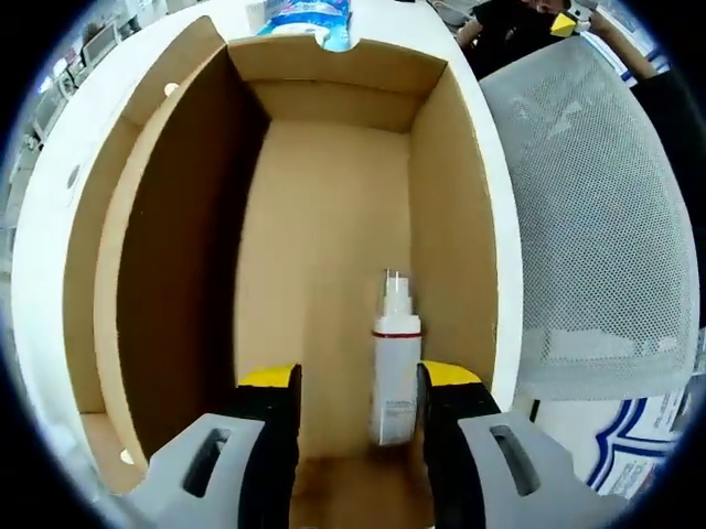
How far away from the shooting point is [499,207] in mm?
201

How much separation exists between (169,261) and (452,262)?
0.478ft

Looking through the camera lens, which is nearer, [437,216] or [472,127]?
[472,127]

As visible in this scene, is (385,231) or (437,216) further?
(385,231)

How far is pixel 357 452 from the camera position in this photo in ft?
0.449

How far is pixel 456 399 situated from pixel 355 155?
0.177 meters

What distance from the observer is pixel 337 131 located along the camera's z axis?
17.6 cm

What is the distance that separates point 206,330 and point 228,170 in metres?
0.110

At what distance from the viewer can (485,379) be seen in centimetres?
7.9

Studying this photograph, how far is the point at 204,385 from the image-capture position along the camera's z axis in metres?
0.107

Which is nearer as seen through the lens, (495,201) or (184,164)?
(184,164)

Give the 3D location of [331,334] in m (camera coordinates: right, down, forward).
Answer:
(-0.020, 0.048, 0.150)

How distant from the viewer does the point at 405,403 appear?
12.5 centimetres

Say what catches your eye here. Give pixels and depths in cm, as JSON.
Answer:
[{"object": "small white spray bottle", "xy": [394, 364], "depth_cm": 12.7}, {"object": "shoe box", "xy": [332, 220], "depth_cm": 16.3}]

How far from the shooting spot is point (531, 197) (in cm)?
21.5

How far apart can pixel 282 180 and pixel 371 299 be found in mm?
109

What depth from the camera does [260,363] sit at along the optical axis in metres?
0.138

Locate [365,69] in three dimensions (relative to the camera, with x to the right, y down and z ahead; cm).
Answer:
(0.3, -13.1, 11.9)
